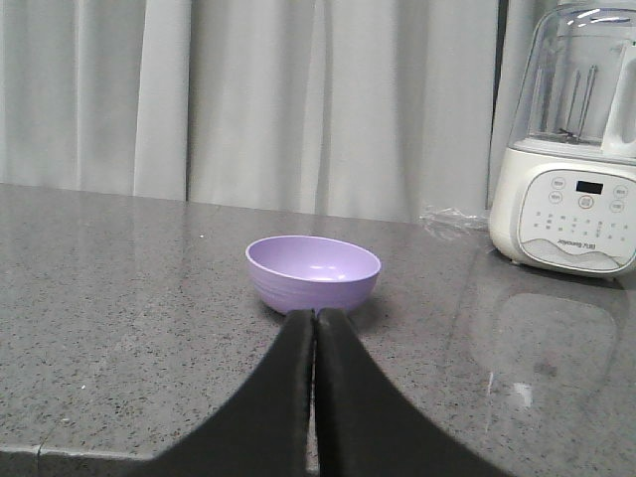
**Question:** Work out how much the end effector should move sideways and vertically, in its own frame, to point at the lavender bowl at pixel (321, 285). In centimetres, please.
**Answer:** The alignment correction needed for the lavender bowl at pixel (321, 285) in the gripper's frame is 0.7 centimetres right and 13.1 centimetres down.

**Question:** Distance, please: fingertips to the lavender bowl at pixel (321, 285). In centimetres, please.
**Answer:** The gap between the jaw tips and the lavender bowl at pixel (321, 285) is about 30.2 centimetres.

